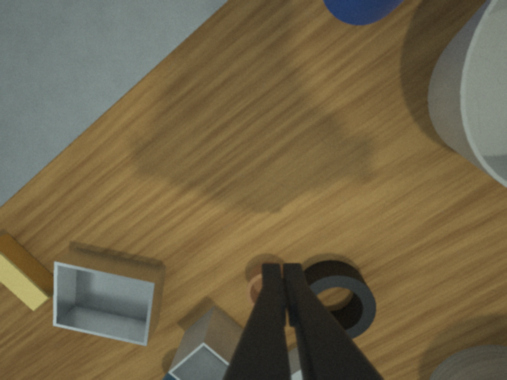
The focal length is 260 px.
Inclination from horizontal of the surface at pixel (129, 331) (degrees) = 90
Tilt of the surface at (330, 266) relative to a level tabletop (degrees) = 90
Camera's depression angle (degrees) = 76
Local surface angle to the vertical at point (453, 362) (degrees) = 5
